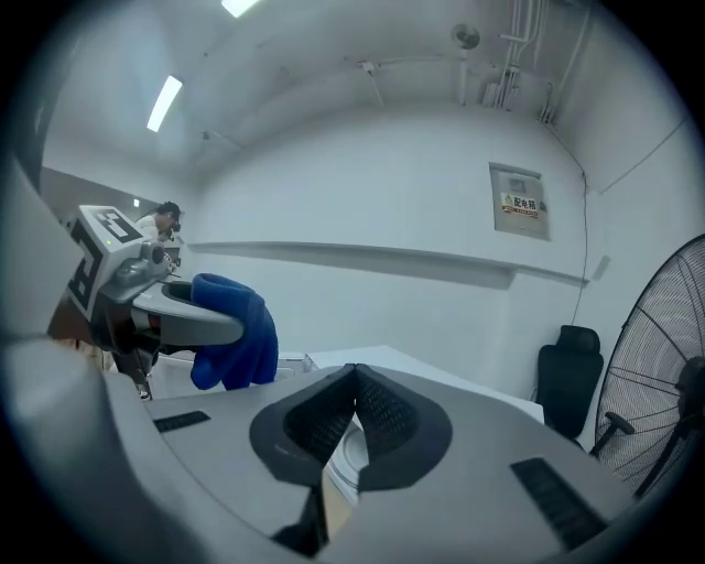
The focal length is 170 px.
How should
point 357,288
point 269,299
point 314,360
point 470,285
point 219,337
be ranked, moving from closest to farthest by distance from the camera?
point 219,337 < point 314,360 < point 470,285 < point 357,288 < point 269,299

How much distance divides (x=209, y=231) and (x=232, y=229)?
2.423 feet

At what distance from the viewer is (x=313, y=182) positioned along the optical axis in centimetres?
133.9

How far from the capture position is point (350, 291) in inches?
50.99

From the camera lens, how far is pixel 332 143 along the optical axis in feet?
4.28

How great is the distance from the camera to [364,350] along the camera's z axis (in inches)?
17.64

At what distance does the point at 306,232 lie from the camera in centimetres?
131.6

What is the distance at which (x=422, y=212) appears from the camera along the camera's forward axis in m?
1.01

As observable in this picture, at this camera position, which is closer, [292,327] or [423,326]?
[423,326]

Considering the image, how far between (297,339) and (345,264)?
2.693ft

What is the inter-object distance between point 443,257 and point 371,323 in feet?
2.27

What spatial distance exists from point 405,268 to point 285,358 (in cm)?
102.4

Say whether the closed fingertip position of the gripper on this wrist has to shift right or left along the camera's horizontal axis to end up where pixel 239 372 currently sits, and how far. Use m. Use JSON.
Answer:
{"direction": "left", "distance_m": 0.120}

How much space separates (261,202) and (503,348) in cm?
253.3

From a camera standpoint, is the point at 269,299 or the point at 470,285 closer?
the point at 470,285

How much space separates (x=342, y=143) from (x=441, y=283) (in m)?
1.48

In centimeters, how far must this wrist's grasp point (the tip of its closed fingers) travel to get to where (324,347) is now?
137.0

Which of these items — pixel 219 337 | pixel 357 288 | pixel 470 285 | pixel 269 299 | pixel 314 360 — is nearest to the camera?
pixel 219 337

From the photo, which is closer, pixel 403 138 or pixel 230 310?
pixel 230 310

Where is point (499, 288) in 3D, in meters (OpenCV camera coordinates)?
(0.990, 0.040, 0.921)

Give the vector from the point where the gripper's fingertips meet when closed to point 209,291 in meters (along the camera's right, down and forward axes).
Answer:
(-0.127, -0.044, 0.019)

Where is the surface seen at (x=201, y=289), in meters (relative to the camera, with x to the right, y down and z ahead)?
(-0.144, 0.007, 0.123)

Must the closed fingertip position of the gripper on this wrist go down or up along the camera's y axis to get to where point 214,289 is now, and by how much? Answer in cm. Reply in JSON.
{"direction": "up", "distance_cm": 4.7}

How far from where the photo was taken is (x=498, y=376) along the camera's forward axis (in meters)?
0.87

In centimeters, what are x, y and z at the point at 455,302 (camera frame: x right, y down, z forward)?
(69.2, 13.8, 103.1)

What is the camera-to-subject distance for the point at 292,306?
1.49 m

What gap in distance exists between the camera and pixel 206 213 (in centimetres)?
211.6
